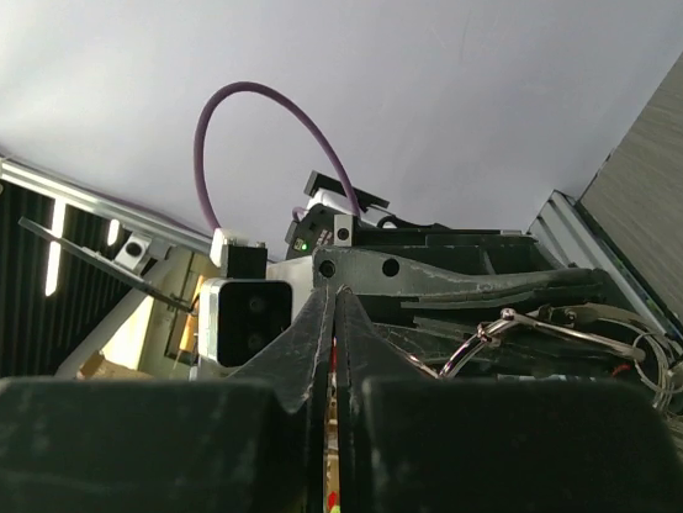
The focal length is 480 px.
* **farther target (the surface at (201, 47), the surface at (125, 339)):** surface at (125, 339)
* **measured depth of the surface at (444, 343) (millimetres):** 175
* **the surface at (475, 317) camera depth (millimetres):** 165
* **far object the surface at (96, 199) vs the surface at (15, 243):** surface at (15, 243)
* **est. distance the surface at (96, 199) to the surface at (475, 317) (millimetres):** 755
